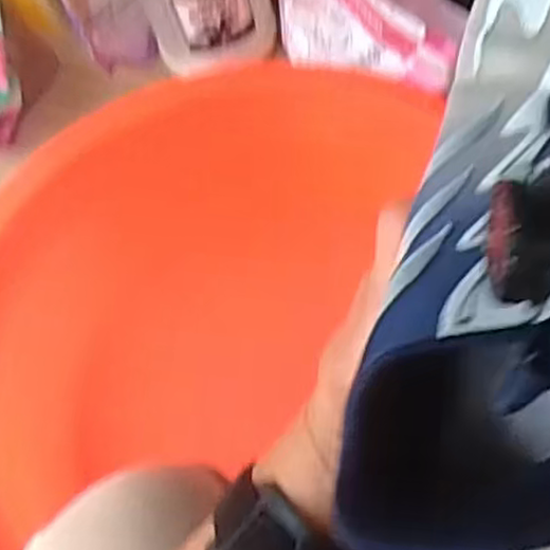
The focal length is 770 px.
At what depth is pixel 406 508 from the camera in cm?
16.6

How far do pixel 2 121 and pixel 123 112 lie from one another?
0.199 m

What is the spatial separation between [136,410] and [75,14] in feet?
1.233

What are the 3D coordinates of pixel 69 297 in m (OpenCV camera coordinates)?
(-0.179, 0.020, 0.716)

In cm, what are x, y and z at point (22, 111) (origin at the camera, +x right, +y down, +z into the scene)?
(-26.9, -17.7, 88.4)

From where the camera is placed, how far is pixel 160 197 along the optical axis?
0.759 meters

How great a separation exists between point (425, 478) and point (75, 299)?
590 millimetres

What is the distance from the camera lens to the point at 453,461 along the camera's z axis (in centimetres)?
17.1

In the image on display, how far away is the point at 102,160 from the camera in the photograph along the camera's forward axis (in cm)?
71.3

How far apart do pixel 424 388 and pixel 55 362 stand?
1.913ft

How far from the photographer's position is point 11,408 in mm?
680

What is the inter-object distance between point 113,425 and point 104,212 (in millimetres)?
202

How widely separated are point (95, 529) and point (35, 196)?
36.5 centimetres

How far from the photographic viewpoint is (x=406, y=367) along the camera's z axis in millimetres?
182

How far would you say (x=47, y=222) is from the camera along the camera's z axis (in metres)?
0.687

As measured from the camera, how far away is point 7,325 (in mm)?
672

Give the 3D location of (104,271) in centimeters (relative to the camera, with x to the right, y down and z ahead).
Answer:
(-15.3, -0.3, 73.6)

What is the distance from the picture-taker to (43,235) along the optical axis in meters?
0.686
